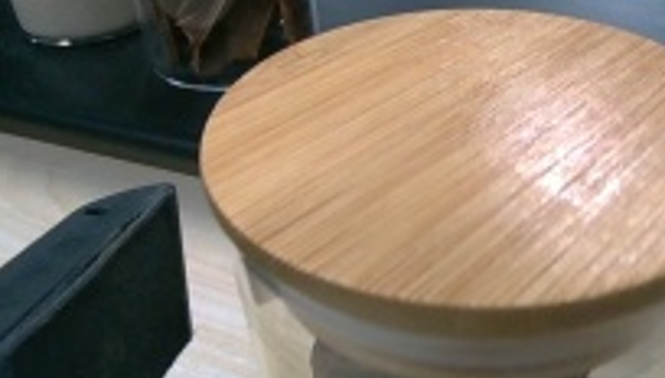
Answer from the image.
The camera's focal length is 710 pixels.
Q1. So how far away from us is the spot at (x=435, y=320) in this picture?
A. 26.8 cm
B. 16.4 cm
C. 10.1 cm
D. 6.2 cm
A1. D

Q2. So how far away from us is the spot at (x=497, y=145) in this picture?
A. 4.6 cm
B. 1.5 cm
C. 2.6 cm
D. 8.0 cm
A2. D

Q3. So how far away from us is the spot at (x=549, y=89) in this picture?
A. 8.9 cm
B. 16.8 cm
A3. A

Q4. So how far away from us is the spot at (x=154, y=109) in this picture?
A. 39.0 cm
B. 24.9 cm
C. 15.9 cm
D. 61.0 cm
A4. B

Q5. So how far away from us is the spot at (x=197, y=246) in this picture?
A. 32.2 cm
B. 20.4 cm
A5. B

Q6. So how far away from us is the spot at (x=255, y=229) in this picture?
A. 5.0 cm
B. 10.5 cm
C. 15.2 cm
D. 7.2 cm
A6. D

